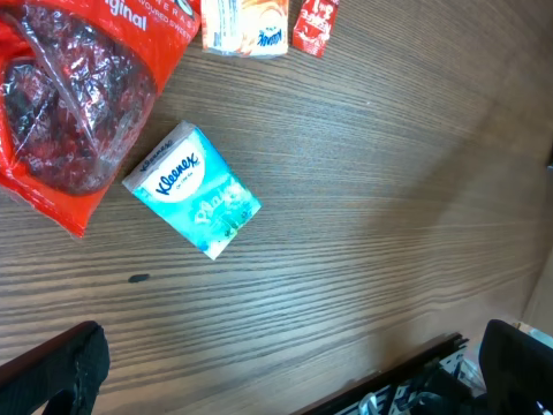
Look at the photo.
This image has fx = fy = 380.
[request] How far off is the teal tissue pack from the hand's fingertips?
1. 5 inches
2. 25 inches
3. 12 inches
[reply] 1
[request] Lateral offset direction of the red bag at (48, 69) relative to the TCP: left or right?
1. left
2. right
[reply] 1
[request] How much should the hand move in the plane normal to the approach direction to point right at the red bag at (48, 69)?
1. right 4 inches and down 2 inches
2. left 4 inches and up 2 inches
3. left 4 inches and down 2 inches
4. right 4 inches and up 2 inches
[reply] 2
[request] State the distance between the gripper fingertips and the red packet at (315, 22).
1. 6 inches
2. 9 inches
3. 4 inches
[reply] 2
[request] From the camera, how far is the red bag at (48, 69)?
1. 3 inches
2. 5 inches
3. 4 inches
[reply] 2
